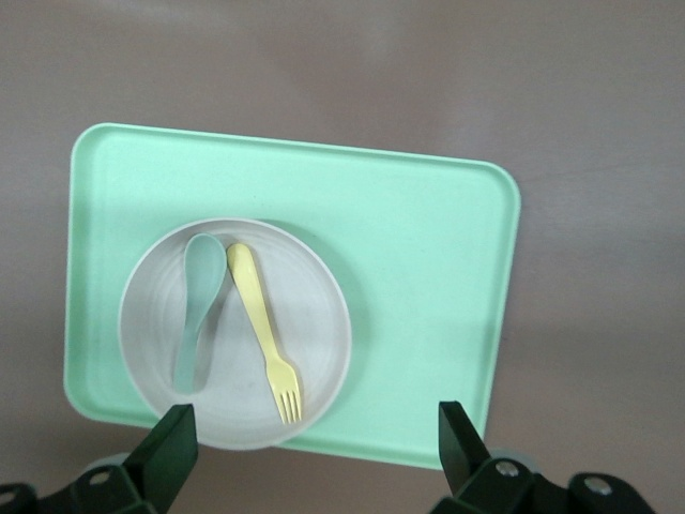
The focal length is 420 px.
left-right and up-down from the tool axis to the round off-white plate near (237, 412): 8.4 centimetres left, 10.1 centimetres down.
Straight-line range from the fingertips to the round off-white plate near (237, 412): 23.6 centimetres.
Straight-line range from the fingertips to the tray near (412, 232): 20.9 centimetres.
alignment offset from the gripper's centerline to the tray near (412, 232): 6.9 centimetres right, 6.0 centimetres up.
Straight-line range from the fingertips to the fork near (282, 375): 20.1 centimetres.
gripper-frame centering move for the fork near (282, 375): 4.2 centimetres left, 6.3 centimetres down.
